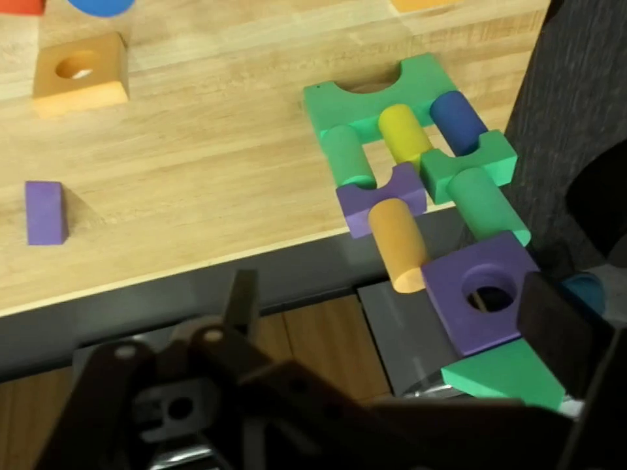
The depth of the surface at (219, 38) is 18 inches.
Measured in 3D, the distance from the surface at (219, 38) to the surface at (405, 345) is 117 inches.
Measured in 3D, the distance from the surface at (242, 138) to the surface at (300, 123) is 3 inches.
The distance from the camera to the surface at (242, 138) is 23 inches.
